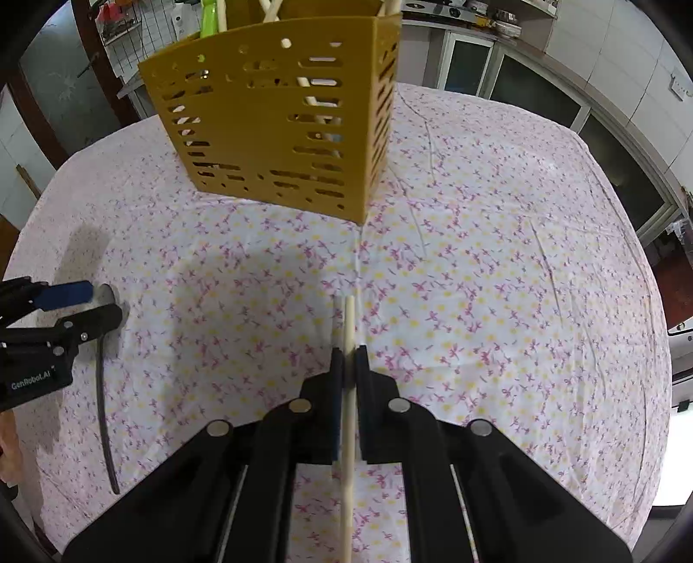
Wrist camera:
1. How far back from the lens is the spot at pixel (128, 233) in cm? Just the number.
18.0
2. depth of the spot at pixel (437, 256)
Report lengths in cm. Just the number.
16.5
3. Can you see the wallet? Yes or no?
no
